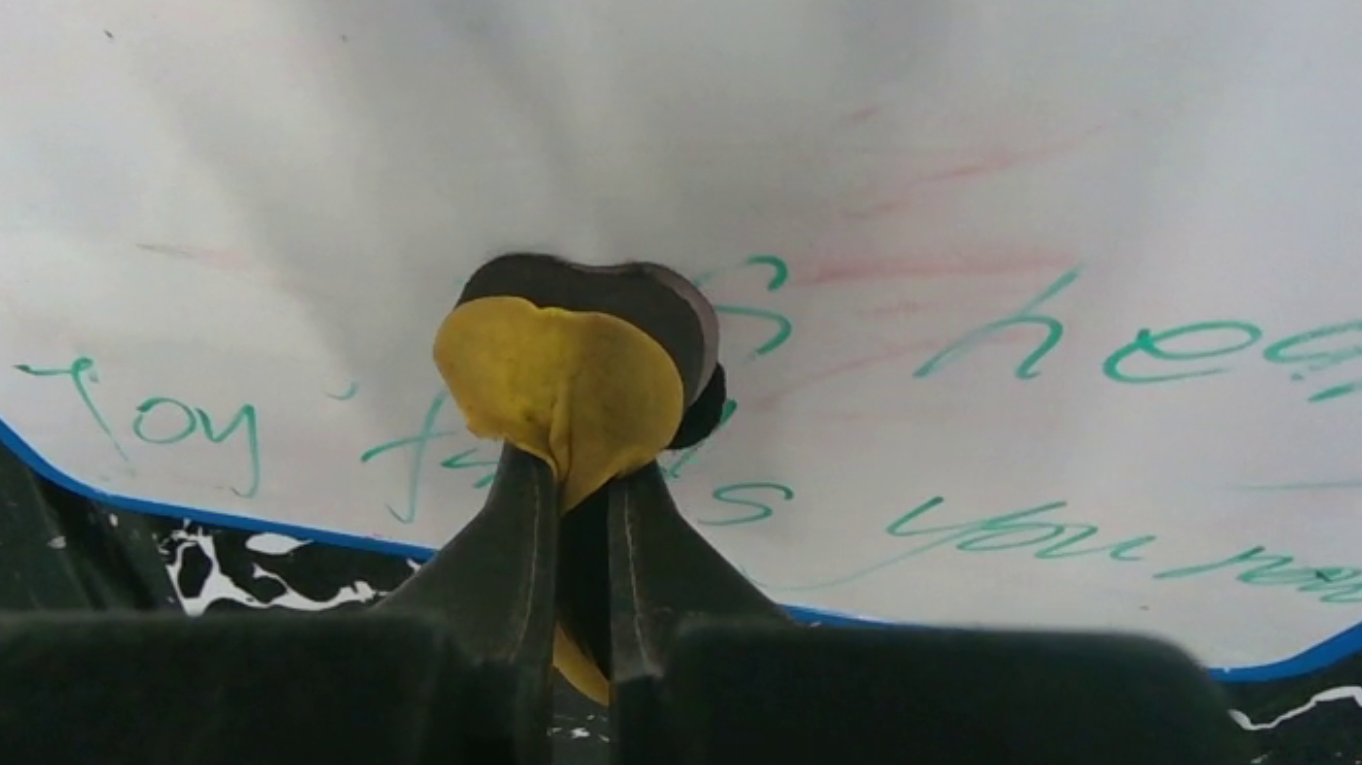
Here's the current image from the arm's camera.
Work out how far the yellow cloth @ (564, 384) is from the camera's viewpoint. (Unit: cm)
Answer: approximately 11.3cm
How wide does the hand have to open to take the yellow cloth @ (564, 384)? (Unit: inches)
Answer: approximately 1.2in
